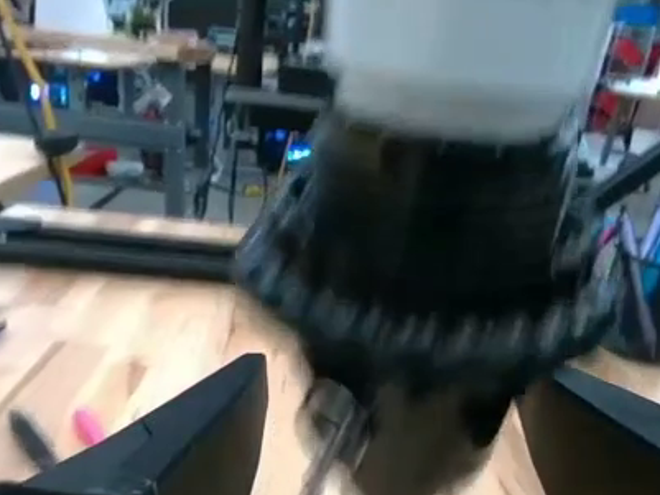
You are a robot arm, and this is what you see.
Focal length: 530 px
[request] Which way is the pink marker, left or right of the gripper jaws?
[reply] Left
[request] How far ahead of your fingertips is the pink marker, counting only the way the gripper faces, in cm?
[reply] Around 17.9 cm
